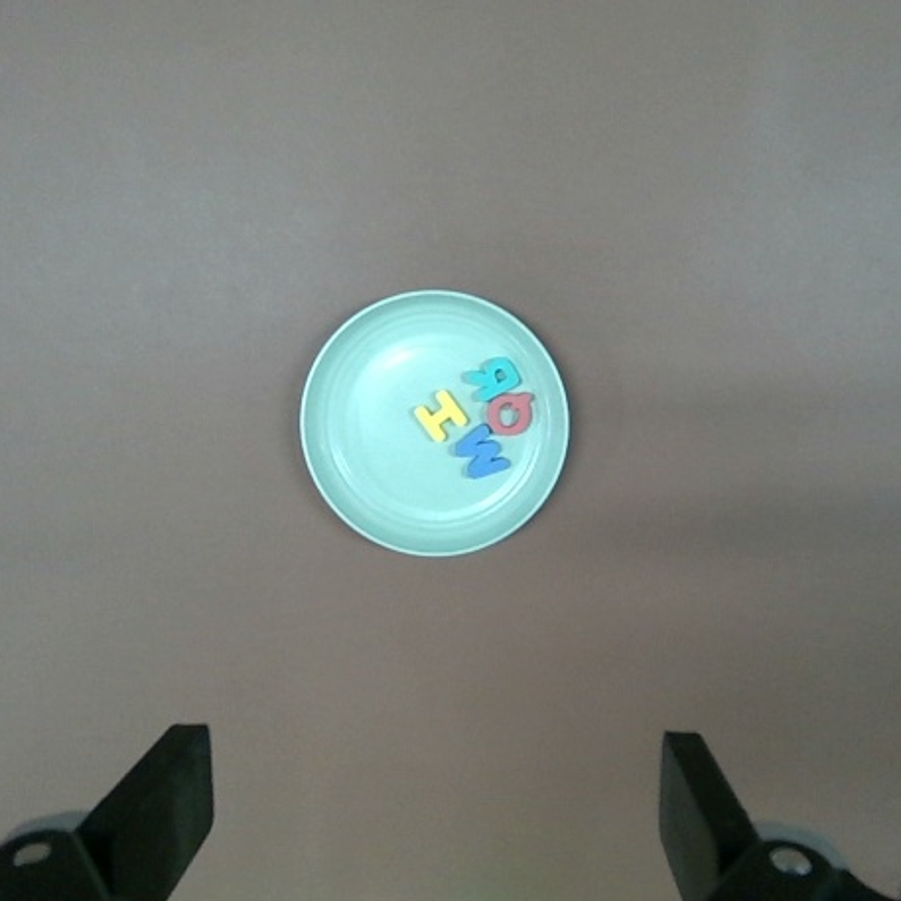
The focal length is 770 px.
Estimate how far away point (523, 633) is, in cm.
63.3
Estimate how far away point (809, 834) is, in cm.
68.1
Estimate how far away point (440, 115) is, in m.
0.549
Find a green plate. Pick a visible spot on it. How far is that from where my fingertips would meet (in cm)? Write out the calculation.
Where the fingertips would meet: at (437, 770), depth ≈ 16.4 cm
Green plate: at (361, 466), depth ≈ 59.4 cm
Ahead = object depth − fingertip depth = 59.4 − 16.4 = 43.0 cm
Right of the fingertips ≈ -8.5 cm
Down from the fingertips ≈ -7.4 cm
Straight-line distance = √(ahead² + right² + down²) = √(43.0² + (-8.5)² + (-7.4)²) = 44.5 cm
